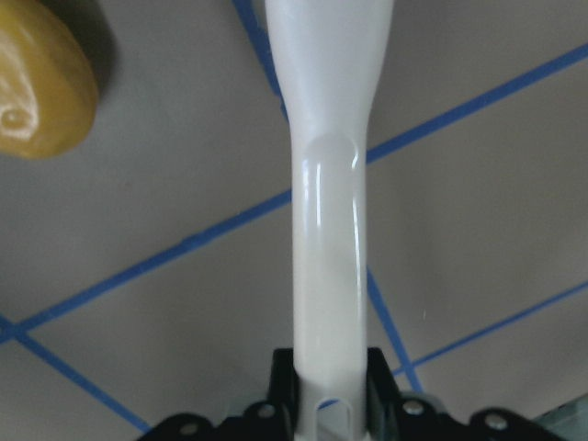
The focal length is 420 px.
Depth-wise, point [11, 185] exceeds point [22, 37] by 6 centimeters.
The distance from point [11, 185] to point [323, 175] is 20 centimeters.
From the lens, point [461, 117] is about 28 centimeters away.
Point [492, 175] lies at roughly 31 centimeters from the camera.
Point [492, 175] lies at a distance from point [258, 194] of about 17 centimeters.
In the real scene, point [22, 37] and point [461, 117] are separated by 25 centimeters, point to point.
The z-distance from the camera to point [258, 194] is 28 centimeters.
